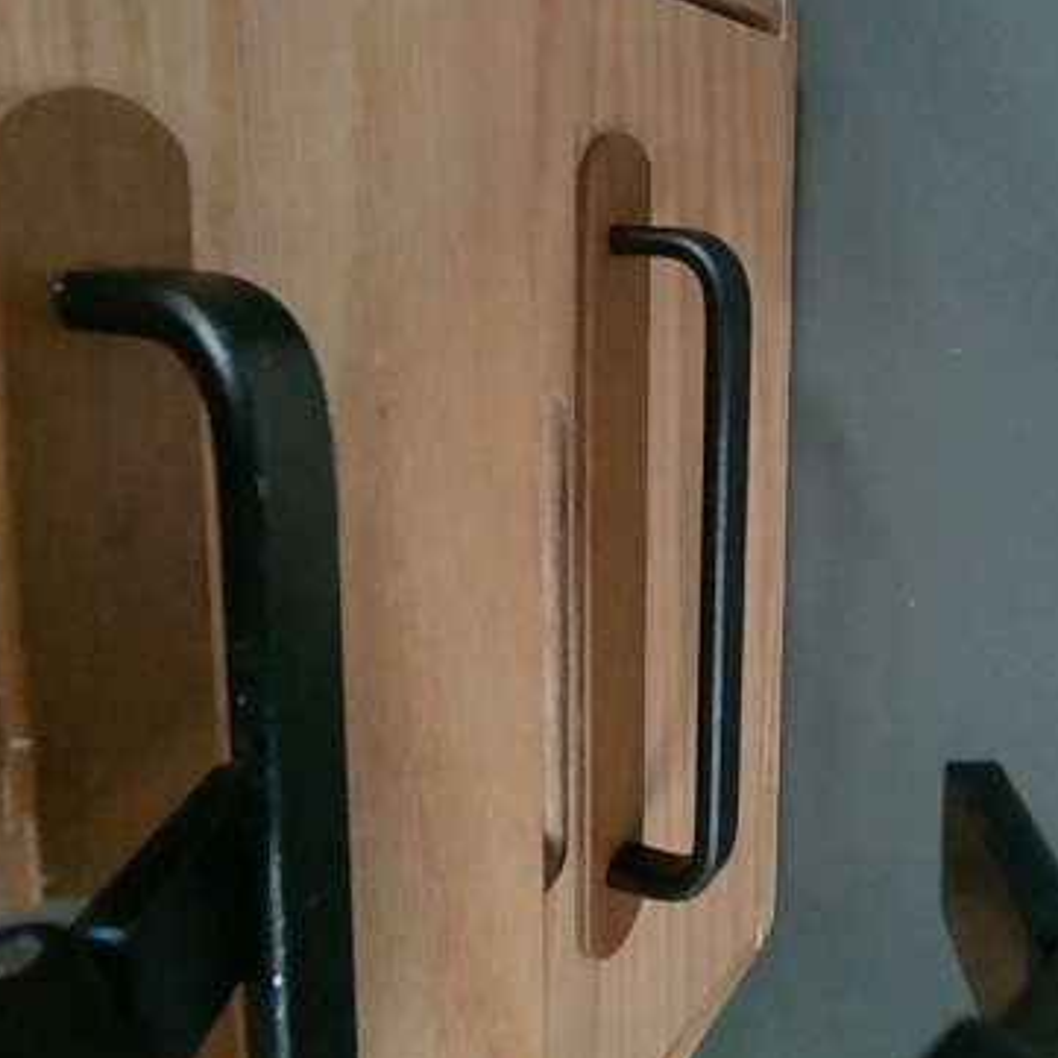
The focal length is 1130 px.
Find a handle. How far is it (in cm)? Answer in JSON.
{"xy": [250, 359], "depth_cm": 12.8}
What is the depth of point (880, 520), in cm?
39.2
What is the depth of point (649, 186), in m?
0.29
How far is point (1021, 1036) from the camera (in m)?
0.08
